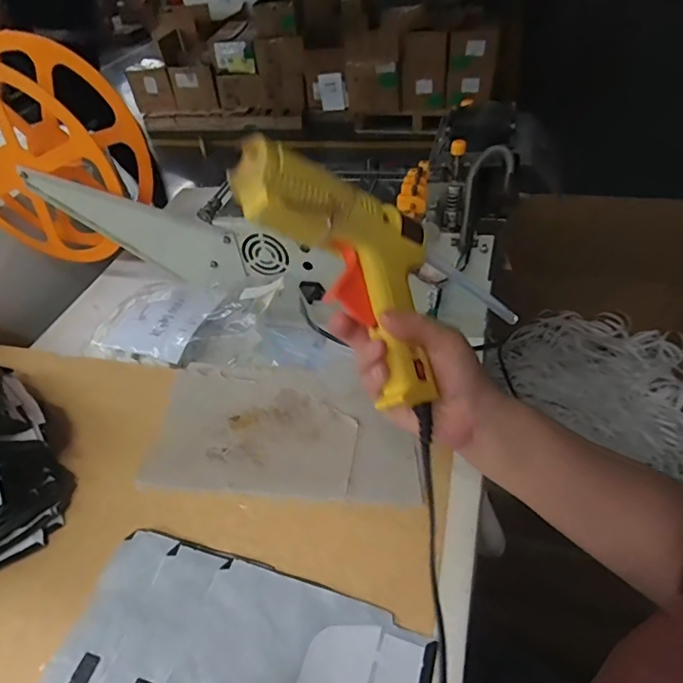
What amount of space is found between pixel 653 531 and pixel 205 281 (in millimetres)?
662

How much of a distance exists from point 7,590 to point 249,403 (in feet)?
0.987

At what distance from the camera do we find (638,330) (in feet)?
4.522

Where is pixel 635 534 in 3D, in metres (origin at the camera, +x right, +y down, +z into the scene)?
(0.212, 0.140, 0.364)

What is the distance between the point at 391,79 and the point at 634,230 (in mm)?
1936

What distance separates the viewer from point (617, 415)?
1.219 meters

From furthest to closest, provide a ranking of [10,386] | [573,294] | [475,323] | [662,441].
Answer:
[573,294] > [662,441] > [475,323] > [10,386]

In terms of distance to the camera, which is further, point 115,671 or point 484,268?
point 484,268

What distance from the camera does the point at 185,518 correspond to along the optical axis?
485 millimetres

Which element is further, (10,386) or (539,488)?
(10,386)

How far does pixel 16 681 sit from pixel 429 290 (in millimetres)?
615

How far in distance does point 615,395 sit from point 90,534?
3.892 feet

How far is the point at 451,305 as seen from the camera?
28.29 inches

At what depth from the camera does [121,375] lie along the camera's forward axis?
0.645 metres

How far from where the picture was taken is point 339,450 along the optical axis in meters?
0.531

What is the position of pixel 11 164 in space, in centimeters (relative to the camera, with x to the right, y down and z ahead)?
(-51.7, -27.6, 76.6)

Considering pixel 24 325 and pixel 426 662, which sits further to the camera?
pixel 24 325

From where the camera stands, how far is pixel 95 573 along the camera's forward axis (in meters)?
0.452

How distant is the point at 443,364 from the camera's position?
1.154ft

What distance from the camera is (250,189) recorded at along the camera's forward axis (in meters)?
0.303

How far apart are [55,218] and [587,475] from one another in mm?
938

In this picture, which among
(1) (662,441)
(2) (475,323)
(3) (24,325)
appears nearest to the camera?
(2) (475,323)

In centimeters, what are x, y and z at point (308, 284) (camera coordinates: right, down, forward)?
(-4.9, -8.1, 72.0)
